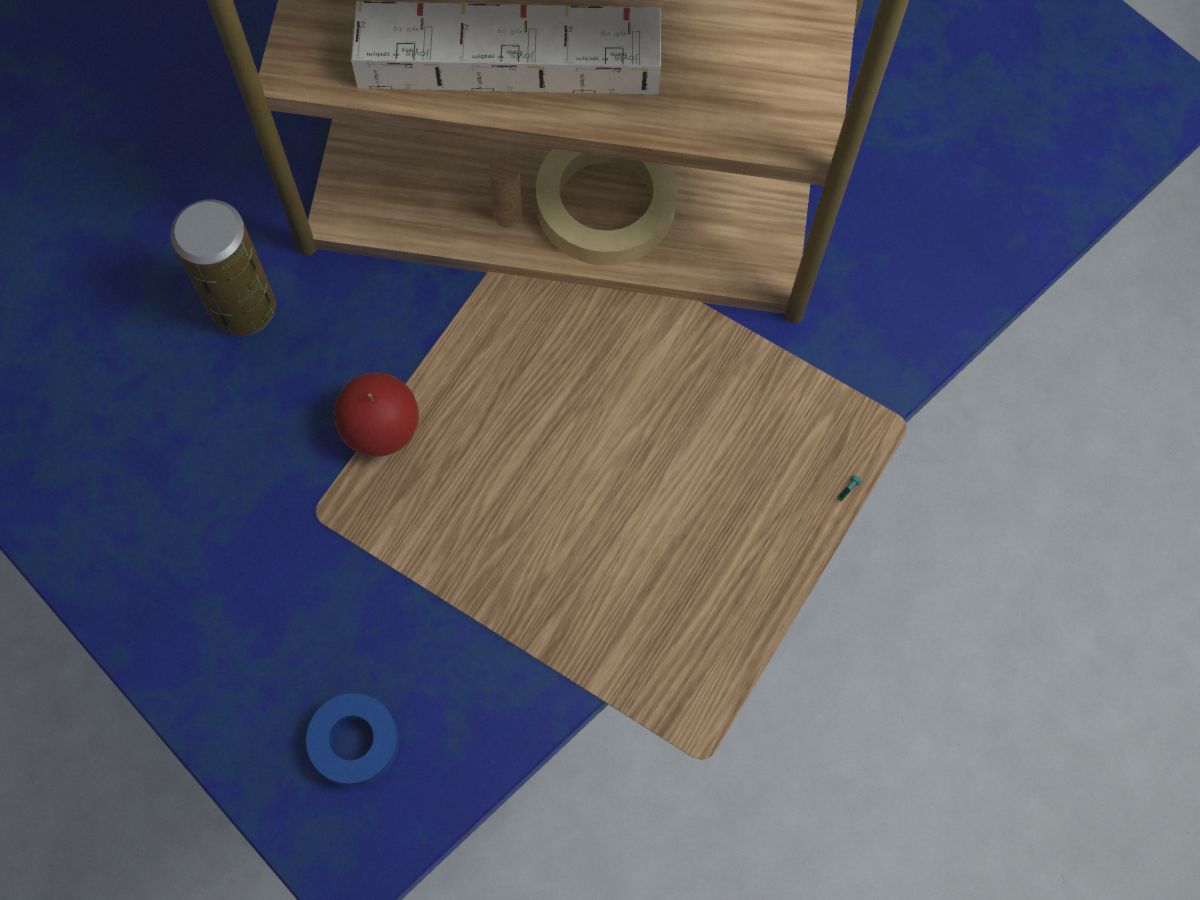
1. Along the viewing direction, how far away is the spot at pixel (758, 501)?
about 1170 mm
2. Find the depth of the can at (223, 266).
about 1100 mm
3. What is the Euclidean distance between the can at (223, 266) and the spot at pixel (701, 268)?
about 376 mm
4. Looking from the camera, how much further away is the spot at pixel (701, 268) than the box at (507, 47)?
about 213 mm
